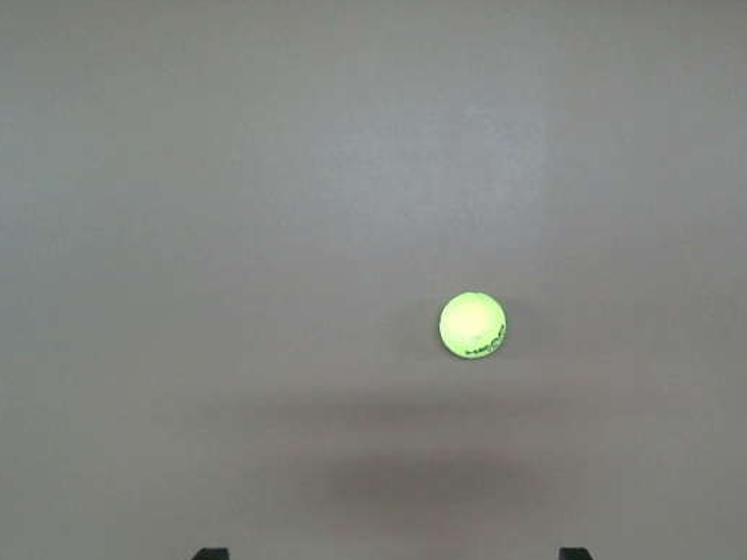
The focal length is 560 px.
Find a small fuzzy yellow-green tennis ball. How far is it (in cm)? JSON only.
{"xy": [473, 319], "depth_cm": 54.8}
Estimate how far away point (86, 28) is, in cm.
55.0
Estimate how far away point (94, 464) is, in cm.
61.3
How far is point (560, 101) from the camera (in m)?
0.564
